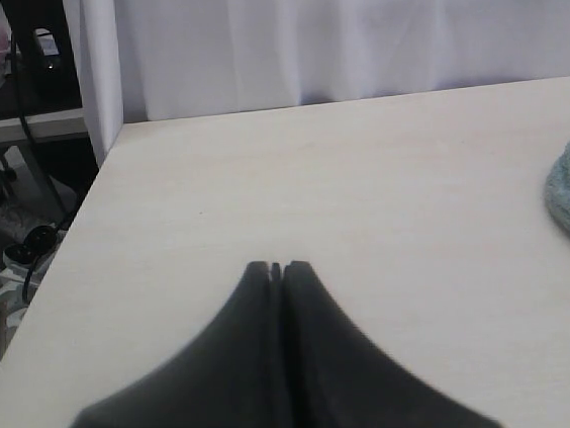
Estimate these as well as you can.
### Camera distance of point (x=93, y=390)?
Roughly 34.4 cm

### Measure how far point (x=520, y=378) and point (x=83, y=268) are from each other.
Roughly 35.3 cm

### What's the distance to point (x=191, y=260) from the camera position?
Roughly 44.1 cm

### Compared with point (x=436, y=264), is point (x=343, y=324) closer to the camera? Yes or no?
Yes

